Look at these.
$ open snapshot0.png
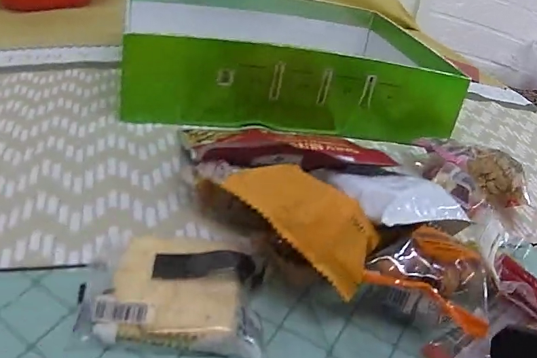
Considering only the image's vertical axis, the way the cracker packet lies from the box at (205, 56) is down.
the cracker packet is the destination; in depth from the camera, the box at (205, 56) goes closer
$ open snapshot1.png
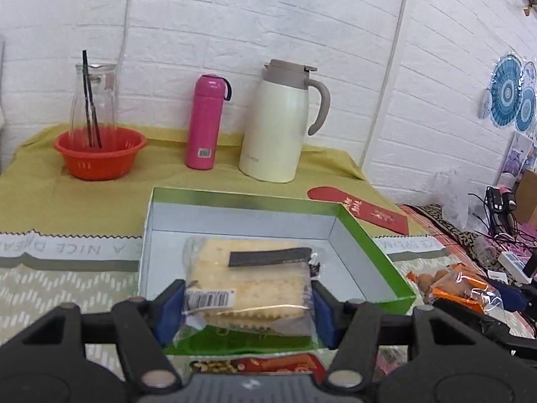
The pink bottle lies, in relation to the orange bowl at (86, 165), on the right side of it in the image.
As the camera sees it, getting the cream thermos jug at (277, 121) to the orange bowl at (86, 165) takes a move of 342 millimeters to the left, 103 millimeters down and 138 millimeters back.
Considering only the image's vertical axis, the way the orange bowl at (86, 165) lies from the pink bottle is down.
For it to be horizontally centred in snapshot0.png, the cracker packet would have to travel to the right.
